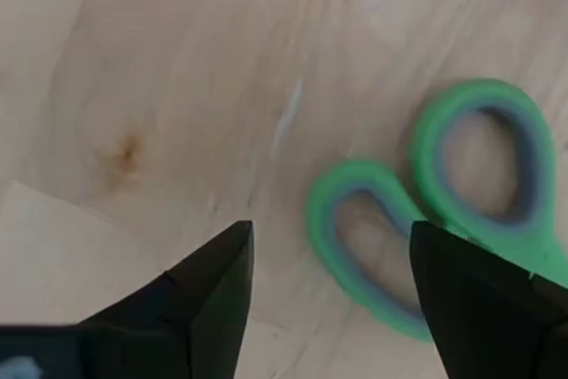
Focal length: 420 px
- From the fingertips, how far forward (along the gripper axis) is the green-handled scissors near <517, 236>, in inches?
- 0.4 inches
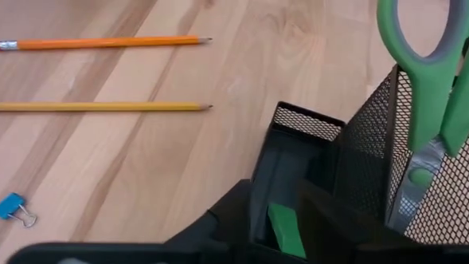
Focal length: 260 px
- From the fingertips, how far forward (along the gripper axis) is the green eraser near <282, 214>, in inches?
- 2.2 inches
